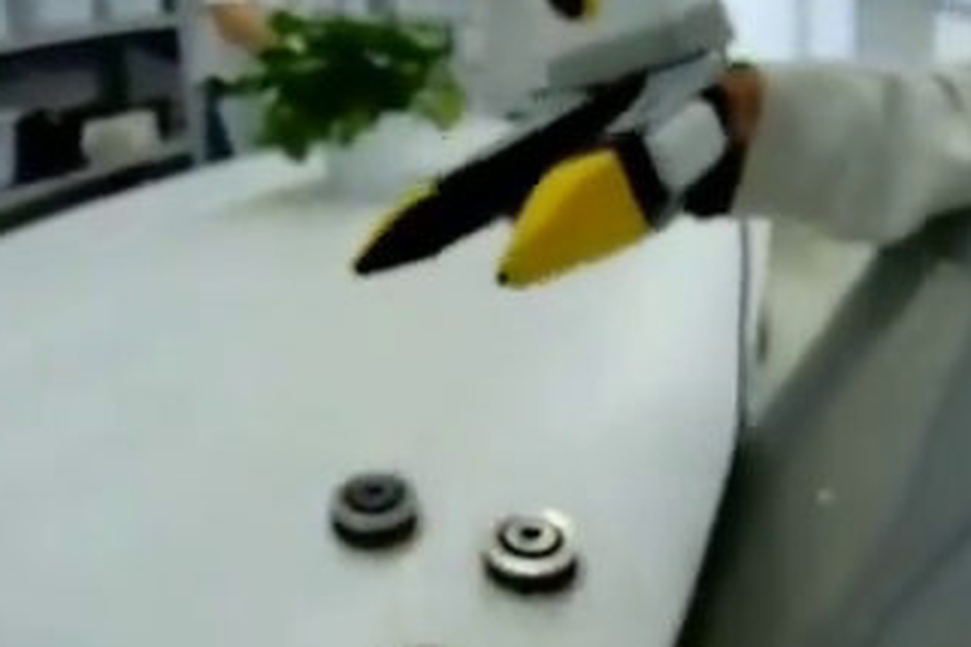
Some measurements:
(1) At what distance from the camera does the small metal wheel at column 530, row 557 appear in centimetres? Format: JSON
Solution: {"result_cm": 26.5}
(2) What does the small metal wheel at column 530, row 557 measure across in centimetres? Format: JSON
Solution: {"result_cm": 4.1}
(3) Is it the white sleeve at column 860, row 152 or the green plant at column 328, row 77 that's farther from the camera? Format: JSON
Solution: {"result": "green plant"}
